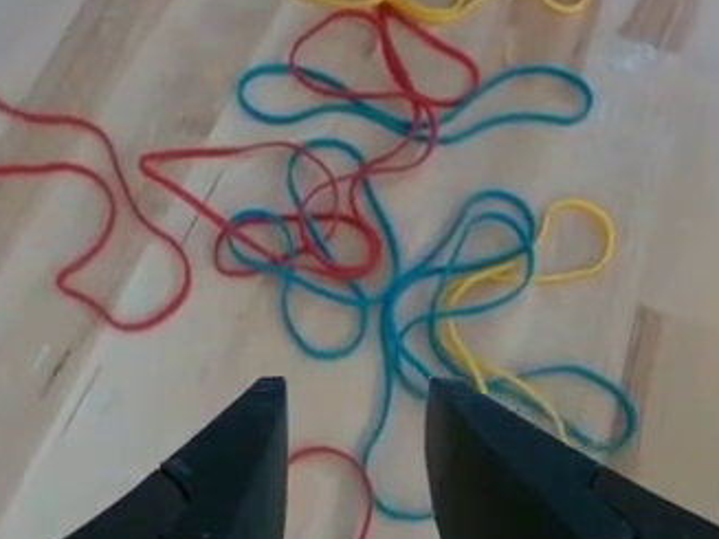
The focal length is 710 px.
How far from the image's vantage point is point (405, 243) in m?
0.275

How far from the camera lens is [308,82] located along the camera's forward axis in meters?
0.300

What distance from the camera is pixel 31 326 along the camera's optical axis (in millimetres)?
240

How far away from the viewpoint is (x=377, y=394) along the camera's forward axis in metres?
0.249

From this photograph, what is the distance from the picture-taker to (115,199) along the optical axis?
26.5 centimetres

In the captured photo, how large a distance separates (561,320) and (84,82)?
0.209 meters

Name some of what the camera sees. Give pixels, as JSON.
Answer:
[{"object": "red band", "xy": [370, 500]}]

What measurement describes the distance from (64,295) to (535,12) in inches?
9.40

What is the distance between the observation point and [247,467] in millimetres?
73

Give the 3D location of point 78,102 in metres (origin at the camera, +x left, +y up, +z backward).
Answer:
(0.113, 0.067, -0.281)

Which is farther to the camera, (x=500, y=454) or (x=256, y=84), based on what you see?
(x=256, y=84)

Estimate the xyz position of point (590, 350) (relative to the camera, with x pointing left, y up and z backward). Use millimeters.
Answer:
(-83, -30, -268)

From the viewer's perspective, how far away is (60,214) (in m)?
0.259

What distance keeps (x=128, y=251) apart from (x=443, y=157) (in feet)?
0.423

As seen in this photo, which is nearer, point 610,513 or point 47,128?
point 610,513

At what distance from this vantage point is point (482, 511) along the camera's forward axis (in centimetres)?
8.4

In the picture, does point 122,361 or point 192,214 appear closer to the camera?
point 122,361

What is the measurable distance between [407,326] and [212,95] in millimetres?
124
